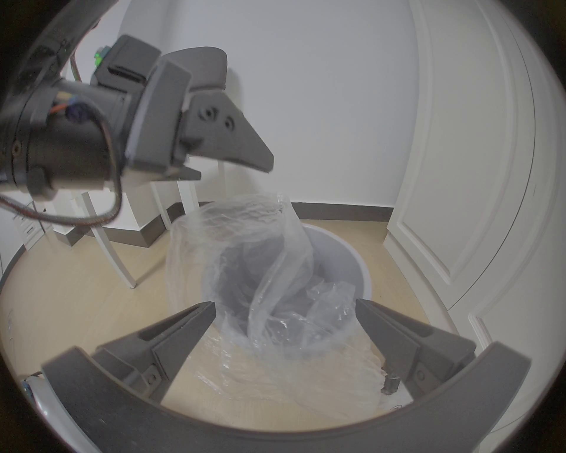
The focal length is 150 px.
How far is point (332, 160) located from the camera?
2.062ft

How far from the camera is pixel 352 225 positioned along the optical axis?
29.65 inches

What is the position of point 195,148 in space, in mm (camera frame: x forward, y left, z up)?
(50, 34, 30)

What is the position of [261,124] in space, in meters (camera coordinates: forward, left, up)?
(0.553, 0.088, 0.423)

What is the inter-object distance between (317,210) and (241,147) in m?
0.72

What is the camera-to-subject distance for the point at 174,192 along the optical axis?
0.70 metres

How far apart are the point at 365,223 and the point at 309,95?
66.7cm

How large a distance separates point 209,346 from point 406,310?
552 millimetres

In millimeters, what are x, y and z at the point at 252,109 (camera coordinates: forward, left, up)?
(519, 124, 477)

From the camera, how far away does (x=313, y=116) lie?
0.53 meters

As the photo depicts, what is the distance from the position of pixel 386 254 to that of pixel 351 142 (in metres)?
0.50

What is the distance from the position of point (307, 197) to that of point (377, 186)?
362 mm

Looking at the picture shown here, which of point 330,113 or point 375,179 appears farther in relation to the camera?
point 375,179

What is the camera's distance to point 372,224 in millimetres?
756

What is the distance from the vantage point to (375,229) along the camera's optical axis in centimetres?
71.8

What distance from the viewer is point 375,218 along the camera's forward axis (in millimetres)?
772

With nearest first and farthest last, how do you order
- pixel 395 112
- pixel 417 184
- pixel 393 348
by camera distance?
1. pixel 393 348
2. pixel 417 184
3. pixel 395 112

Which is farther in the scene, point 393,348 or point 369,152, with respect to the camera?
point 369,152

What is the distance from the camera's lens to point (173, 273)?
449mm

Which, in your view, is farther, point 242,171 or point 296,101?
point 242,171

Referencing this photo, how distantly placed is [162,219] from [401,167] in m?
1.22

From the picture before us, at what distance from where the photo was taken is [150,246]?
0.55 metres

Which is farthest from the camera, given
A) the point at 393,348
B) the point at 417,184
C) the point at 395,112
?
the point at 395,112
